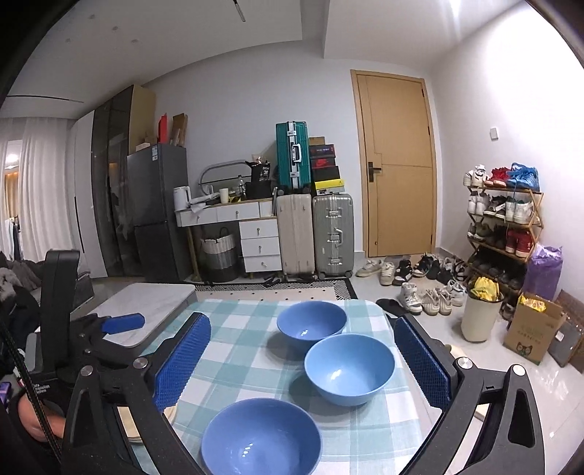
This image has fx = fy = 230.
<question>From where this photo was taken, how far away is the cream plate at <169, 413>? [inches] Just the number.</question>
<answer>11.8</answer>
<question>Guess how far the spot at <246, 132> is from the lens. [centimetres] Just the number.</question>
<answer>210.8</answer>
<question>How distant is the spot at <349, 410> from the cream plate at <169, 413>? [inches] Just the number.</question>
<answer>14.0</answer>
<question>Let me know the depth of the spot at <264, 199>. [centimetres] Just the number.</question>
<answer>187.2</answer>
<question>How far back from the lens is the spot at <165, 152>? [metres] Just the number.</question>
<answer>1.739</answer>
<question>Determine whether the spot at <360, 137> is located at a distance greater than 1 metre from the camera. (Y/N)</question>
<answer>Y</answer>
